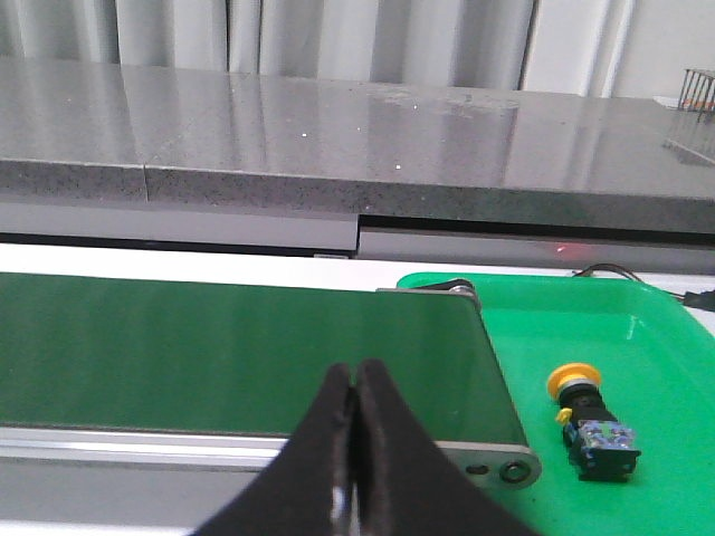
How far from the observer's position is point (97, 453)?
287 millimetres

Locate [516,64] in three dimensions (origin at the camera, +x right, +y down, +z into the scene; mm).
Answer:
(339, -397, 1152)

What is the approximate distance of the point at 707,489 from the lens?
356 millimetres

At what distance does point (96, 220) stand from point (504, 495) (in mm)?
485

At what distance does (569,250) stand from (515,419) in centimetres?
36.7

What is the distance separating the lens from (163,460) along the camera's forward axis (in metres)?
0.290

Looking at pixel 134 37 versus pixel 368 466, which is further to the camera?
pixel 134 37

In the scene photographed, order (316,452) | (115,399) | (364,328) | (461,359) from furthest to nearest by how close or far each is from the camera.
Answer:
(364,328) > (461,359) > (115,399) > (316,452)

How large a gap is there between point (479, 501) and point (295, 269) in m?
0.531

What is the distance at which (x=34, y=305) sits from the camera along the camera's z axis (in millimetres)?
376

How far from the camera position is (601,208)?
1.947ft

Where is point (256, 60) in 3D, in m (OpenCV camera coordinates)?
(-0.198, -0.395, 1.123)

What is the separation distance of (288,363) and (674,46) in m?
1.151

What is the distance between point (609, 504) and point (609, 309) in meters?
0.237

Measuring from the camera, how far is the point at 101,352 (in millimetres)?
338

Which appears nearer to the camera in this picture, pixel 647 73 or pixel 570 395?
pixel 570 395

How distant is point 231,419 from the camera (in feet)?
0.968

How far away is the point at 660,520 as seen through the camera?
0.333 metres

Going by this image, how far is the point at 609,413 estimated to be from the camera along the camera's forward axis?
14.57 inches

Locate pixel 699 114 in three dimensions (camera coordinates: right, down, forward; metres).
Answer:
(0.656, -0.267, 1.052)

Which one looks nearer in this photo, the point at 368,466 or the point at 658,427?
the point at 368,466

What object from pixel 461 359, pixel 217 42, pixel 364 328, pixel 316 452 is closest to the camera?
pixel 316 452

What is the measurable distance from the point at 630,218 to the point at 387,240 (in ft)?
0.865
